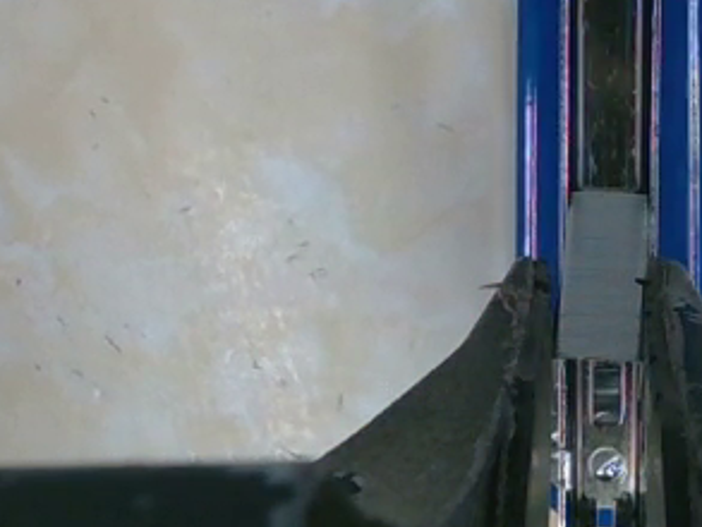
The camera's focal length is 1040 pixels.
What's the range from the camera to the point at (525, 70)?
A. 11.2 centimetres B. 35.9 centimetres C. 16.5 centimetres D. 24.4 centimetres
C. 16.5 centimetres
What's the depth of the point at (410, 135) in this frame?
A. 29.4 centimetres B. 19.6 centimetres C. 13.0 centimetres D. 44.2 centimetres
B. 19.6 centimetres
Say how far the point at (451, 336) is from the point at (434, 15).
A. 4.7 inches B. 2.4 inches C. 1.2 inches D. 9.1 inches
B. 2.4 inches
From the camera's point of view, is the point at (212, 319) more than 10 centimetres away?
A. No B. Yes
B. Yes
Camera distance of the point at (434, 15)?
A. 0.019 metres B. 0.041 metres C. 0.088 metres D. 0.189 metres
D. 0.189 metres
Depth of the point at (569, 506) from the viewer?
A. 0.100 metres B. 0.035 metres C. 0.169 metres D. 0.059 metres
C. 0.169 metres
